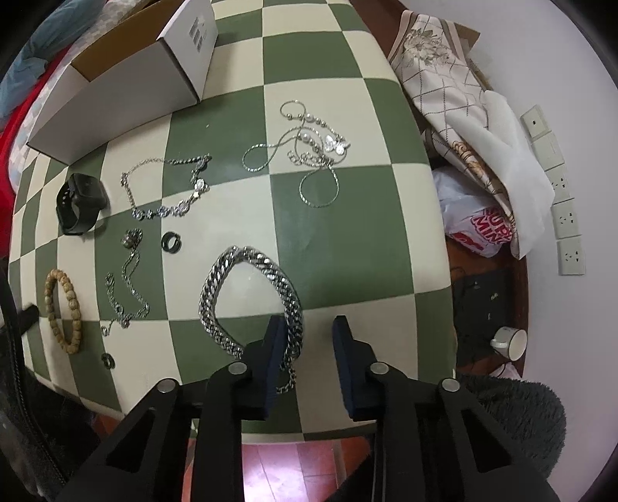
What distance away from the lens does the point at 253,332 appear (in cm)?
12.9

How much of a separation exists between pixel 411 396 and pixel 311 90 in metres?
0.18

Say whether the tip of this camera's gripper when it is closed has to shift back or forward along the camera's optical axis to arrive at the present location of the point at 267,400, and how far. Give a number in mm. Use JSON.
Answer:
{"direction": "back", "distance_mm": 62}

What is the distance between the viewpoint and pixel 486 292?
1.754ft

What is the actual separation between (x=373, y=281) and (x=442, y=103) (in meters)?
0.53

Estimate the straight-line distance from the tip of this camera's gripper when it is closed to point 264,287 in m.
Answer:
0.03

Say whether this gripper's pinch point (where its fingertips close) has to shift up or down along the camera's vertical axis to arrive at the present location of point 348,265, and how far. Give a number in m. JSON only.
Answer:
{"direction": "up", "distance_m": 0.035}

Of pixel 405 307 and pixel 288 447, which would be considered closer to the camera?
pixel 405 307

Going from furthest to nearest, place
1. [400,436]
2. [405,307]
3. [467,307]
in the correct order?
[467,307] > [405,307] > [400,436]

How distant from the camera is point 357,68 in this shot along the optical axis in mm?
139

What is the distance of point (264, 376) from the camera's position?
0.07 m

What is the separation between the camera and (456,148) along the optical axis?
0.38 m

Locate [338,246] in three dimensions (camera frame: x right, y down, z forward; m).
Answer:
(0.017, -0.009, 0.131)

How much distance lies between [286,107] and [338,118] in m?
0.04

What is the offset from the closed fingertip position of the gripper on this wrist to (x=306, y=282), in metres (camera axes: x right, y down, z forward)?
(-0.002, -0.025, 0.001)

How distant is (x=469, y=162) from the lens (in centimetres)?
36.7

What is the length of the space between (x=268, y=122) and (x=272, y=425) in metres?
0.20

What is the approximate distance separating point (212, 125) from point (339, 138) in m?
0.09

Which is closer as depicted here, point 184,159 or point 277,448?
point 184,159

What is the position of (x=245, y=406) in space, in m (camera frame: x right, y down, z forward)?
(-0.019, 0.045, 0.063)

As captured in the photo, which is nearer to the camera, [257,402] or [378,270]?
[257,402]

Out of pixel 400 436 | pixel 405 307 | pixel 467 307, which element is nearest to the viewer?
pixel 400 436

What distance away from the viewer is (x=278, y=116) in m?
0.14

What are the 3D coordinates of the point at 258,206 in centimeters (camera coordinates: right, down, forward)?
(-2.8, -3.2, 13.3)

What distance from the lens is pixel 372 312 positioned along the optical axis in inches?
5.08

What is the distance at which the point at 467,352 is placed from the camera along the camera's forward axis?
1.733ft

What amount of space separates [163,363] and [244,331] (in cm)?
6.7
